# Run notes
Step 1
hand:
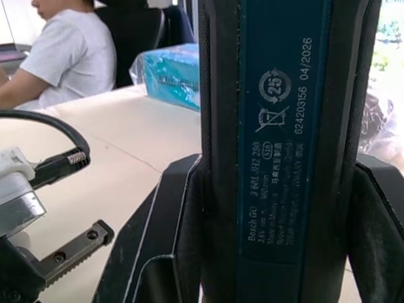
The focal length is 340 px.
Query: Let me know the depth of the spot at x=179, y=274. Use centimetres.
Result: 6.1 cm
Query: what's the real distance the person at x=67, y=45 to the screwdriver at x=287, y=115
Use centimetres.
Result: 108.8 cm
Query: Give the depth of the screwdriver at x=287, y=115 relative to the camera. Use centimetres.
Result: 6.3 cm
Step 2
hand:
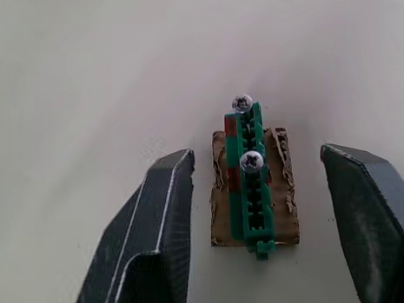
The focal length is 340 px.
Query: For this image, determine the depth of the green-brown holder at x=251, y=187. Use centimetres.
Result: 9.0 cm
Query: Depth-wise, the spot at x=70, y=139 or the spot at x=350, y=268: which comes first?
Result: the spot at x=350, y=268
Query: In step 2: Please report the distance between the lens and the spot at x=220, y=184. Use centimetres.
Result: 9.6 cm
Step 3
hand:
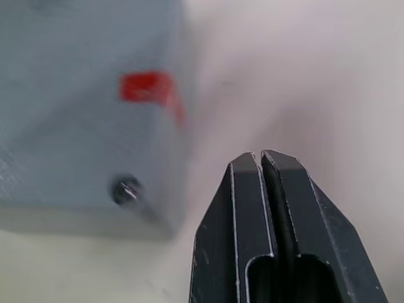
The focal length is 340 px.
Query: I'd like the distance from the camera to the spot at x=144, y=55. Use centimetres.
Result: 10.0 cm
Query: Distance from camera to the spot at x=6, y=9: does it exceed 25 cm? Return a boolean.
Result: false
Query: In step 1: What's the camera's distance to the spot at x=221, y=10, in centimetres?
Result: 6.1 cm
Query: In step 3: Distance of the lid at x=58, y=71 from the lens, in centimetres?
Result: 9.7 cm
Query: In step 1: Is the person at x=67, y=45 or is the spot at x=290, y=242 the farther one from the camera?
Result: the person at x=67, y=45
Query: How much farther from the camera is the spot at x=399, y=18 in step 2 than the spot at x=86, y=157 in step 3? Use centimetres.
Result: 3.6 cm
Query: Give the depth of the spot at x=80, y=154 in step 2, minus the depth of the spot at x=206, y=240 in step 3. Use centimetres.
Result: 5.2 cm
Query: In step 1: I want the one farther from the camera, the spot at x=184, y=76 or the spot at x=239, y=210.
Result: the spot at x=184, y=76
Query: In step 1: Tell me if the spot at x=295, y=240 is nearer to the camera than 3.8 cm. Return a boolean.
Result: false
